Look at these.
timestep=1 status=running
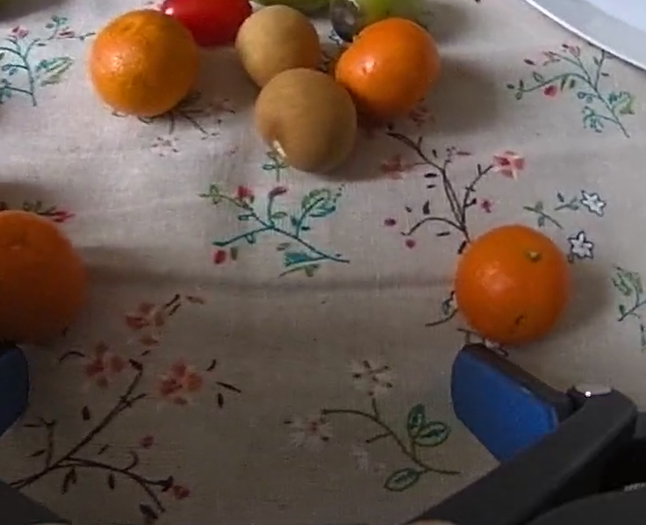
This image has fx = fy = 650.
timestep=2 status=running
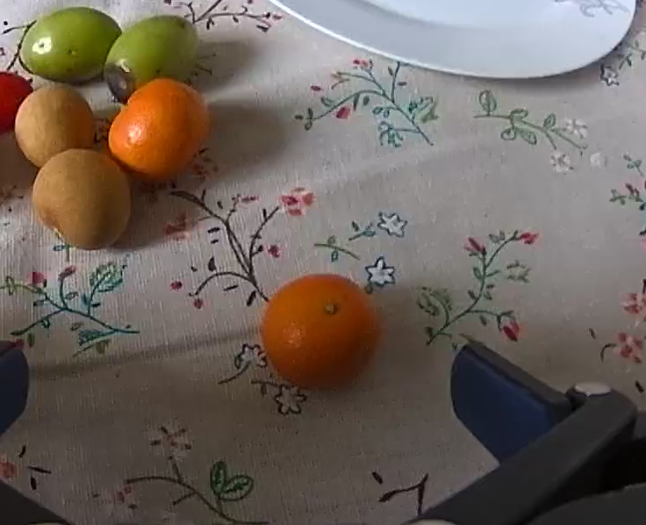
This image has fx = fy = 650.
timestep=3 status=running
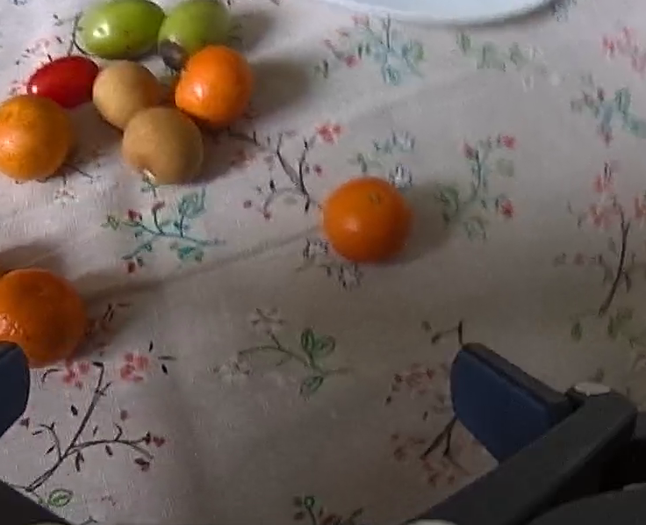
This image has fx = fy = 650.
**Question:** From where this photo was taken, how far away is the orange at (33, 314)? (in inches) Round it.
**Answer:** 7 in

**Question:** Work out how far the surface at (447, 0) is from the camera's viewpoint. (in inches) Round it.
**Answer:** 11 in

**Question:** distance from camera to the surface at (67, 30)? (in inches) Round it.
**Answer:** 11 in

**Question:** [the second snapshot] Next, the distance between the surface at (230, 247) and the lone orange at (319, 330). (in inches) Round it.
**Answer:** 2 in

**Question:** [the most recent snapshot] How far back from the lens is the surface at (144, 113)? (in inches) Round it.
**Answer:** 9 in

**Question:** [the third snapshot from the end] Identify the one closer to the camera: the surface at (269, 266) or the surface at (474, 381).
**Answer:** the surface at (474, 381)

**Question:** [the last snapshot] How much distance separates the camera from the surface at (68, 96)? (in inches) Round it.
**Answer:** 10 in

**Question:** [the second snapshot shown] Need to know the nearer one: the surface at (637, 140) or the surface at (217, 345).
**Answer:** the surface at (217, 345)

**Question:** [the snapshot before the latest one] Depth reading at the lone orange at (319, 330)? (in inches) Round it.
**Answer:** 6 in

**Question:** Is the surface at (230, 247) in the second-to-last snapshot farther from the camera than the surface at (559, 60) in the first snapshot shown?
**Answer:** no

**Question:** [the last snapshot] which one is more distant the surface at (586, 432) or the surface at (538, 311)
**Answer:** the surface at (538, 311)

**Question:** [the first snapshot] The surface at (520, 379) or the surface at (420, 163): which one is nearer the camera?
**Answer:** the surface at (520, 379)

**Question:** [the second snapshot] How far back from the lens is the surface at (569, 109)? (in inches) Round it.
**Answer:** 9 in

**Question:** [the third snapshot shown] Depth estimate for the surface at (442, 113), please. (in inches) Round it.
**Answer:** 10 in

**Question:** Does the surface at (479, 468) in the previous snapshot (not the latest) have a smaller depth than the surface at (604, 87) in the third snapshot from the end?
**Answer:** yes

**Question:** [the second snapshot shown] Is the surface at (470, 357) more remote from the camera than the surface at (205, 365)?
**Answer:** no

